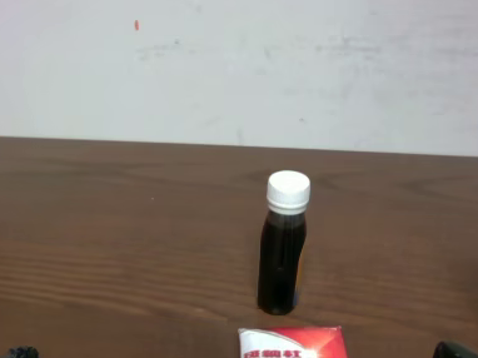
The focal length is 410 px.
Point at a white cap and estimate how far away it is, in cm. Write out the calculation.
Location: (289, 183)
Endpoints: (288, 170), (288, 214)
Apparent size = 214 - 170 = 44 px
Actual size ≈ 3.2 cm
Distance from the camera = focal length * actual size / apparent size = 410 * 3.2 / 44 = 29.8 cm
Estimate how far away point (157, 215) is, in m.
0.46
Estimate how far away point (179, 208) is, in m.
0.47
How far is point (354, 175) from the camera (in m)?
0.53
